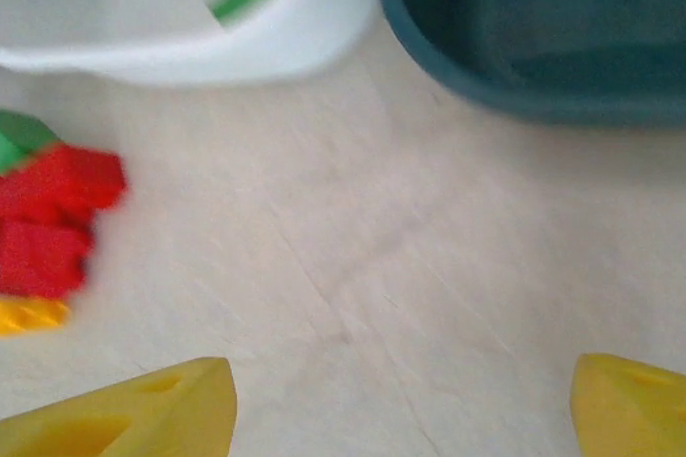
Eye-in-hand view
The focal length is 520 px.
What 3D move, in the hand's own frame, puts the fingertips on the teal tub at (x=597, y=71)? right 67 millimetres, up 32 millimetres, forward 106 millimetres
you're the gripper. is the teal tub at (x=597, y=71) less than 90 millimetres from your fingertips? no
